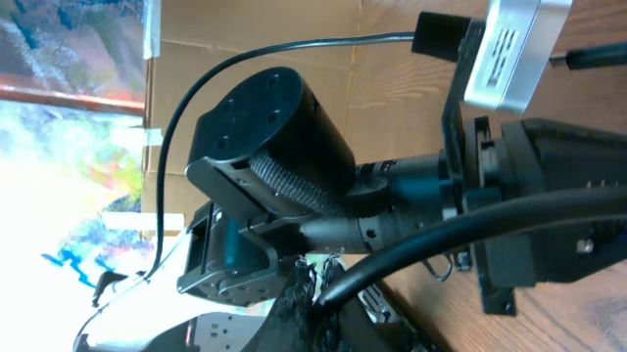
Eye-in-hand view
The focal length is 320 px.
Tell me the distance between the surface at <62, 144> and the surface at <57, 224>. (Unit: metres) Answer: 0.241
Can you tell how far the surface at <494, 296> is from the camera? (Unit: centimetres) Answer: 12.9
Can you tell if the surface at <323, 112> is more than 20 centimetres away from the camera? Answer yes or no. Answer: no
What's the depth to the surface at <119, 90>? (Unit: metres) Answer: 0.884
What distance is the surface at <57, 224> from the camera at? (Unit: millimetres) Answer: 927
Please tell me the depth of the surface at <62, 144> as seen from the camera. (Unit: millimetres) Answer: 884
